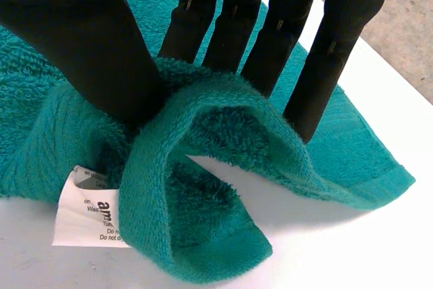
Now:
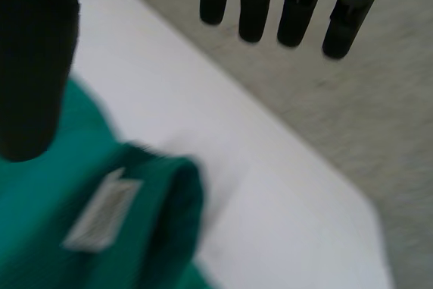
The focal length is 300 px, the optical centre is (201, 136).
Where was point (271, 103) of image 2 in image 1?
[407, 68]
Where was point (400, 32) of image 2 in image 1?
out of view
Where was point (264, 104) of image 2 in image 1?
[398, 68]
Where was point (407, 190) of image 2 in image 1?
out of view
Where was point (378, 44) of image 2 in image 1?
out of view
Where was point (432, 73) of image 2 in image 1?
out of view
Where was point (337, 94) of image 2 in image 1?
out of view
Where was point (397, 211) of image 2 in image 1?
out of view
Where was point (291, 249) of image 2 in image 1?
out of view
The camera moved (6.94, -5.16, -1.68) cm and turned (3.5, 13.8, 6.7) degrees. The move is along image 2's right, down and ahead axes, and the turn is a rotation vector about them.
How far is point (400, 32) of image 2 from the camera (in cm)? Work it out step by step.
Same point in image 1: out of view, so can't triangulate
Depth ≈ 46.0 cm
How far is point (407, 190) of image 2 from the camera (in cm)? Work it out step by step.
Same point in image 1: out of view, so can't triangulate
Depth ≈ 56.7 cm
